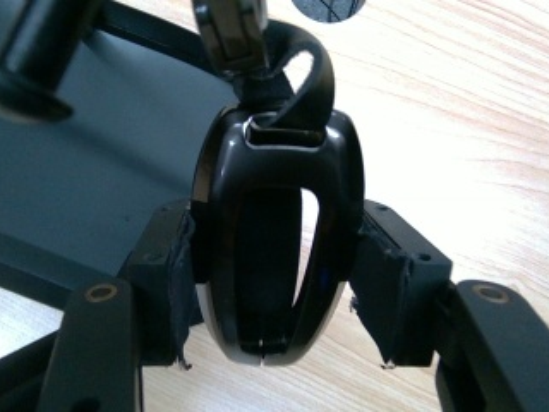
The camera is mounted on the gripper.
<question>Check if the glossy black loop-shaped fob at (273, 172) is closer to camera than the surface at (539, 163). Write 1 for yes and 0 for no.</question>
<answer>1</answer>
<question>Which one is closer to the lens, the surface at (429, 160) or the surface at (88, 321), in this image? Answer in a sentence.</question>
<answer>Pretty sure it's the surface at (88, 321).</answer>
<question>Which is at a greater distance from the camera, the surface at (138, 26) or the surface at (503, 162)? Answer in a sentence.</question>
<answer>The surface at (503, 162) is the more distant one.</answer>
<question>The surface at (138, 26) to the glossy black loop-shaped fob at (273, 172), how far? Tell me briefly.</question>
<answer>~171 mm</answer>
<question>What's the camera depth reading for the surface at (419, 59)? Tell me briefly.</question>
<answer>229 mm or so.</answer>
